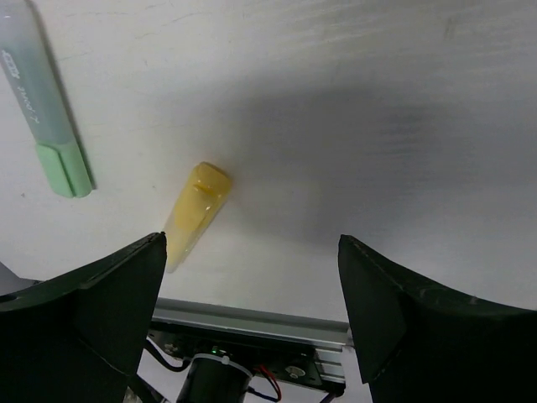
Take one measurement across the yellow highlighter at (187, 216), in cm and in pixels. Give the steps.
True size ≈ 2.3 cm
Edges: (172, 209), (207, 226)
Size in the image = sqrt((207 - 172)^2 + (226 - 209)^2) = 39 px
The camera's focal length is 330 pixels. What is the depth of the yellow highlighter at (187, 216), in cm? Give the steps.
Depth = focal length * true size / size in the image = 330 * 2.3 / 39 = 19.5 cm
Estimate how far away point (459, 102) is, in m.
0.121
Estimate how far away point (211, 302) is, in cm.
29.5
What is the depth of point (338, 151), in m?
0.151
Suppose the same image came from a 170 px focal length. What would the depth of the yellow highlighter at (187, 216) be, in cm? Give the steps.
Depth = focal length * true size / size in the image = 170 * 2.3 / 39 = 10.0 cm
